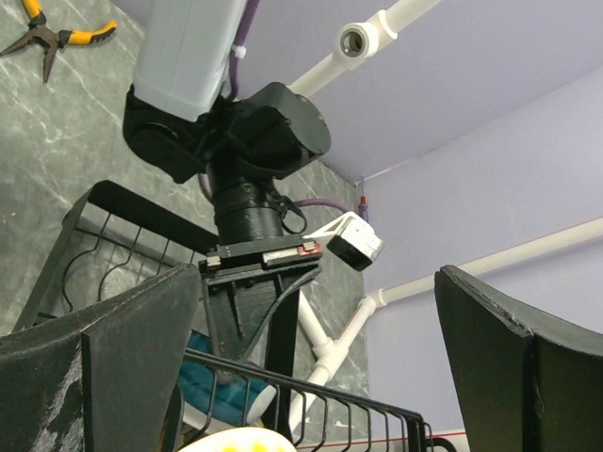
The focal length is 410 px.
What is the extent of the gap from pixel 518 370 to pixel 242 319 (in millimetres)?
274

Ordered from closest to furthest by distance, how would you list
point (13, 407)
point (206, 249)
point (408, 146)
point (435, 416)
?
point (13, 407) < point (206, 249) < point (435, 416) < point (408, 146)

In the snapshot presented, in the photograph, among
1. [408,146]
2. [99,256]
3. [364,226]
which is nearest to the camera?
[364,226]

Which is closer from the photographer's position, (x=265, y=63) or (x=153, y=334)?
(x=153, y=334)

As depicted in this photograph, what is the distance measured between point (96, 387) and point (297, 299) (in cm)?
47.4

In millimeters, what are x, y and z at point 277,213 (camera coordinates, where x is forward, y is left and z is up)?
(368, 21, 11)

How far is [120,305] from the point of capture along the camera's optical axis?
0.345ft

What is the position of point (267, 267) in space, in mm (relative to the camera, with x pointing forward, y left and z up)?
(331, 27, -33)

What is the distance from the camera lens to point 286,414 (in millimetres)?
473

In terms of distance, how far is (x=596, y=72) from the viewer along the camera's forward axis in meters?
0.684

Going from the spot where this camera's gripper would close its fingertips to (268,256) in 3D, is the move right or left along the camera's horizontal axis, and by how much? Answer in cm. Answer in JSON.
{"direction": "left", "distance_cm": 3.2}

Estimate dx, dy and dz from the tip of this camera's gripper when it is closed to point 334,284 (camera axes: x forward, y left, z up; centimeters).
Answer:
(60.8, -5.7, -9.1)

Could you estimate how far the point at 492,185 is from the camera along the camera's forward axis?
2.407 feet

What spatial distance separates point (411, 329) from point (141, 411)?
682 millimetres

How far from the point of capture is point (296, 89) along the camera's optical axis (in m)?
0.506

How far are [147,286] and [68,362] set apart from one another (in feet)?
0.137

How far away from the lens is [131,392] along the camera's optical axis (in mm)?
104

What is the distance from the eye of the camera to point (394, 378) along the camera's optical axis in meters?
0.712

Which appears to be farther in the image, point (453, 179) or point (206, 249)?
point (453, 179)

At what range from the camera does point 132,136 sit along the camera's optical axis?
329 mm

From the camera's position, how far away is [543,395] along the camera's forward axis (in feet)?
0.233

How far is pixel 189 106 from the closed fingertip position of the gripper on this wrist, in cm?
20.7

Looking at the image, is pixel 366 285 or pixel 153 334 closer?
pixel 153 334

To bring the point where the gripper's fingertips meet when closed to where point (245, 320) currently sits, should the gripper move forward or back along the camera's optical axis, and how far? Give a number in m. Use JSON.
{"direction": "forward", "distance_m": 0.186}

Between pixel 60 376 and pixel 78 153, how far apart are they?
465mm

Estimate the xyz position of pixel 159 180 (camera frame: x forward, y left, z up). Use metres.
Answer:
(0.548, 0.184, 0.060)

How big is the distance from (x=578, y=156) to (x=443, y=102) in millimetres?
253
